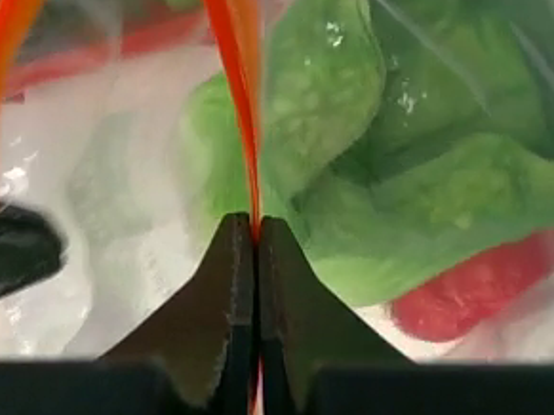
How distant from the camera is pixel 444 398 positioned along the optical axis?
0.035 metres

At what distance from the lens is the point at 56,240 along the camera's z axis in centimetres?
19.5

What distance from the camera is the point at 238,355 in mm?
84

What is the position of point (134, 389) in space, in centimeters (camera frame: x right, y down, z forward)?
(-0.7, 0.9, 3.6)

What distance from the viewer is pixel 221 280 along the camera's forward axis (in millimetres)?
107

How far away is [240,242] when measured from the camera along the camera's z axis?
127 millimetres

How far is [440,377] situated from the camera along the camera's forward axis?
3.5cm

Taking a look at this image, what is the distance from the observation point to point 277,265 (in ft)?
0.377

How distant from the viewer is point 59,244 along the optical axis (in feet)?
0.643

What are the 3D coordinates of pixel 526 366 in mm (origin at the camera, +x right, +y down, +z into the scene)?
(12, 7, 36)

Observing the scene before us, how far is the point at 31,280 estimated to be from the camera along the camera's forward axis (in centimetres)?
19.7
